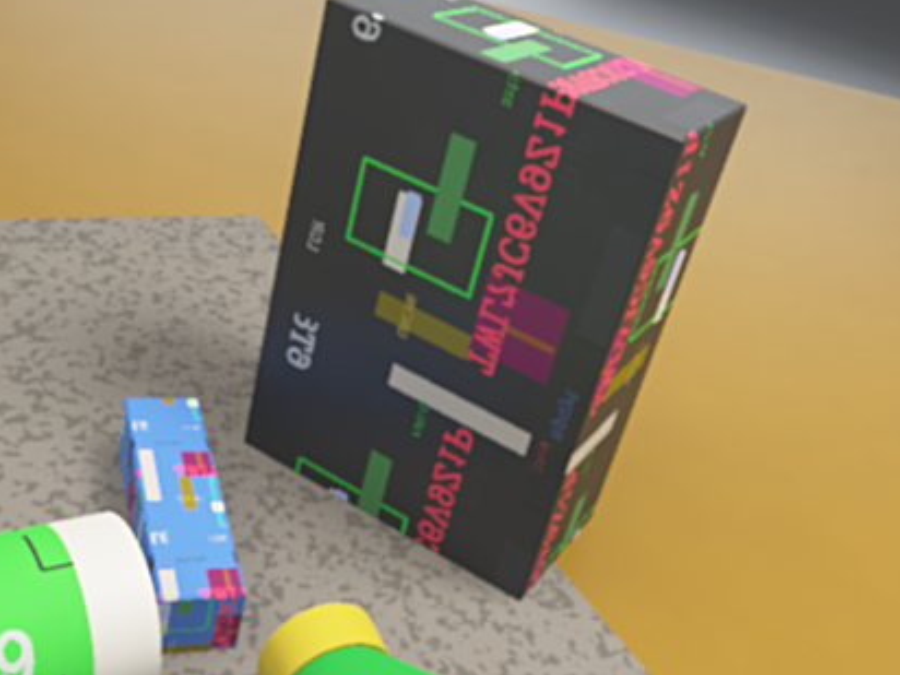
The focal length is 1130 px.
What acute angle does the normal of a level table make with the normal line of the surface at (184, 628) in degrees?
90

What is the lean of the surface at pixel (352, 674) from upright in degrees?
58

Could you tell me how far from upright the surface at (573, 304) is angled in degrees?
0

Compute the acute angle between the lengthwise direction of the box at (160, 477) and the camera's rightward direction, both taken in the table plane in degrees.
71

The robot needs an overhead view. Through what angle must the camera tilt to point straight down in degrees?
62

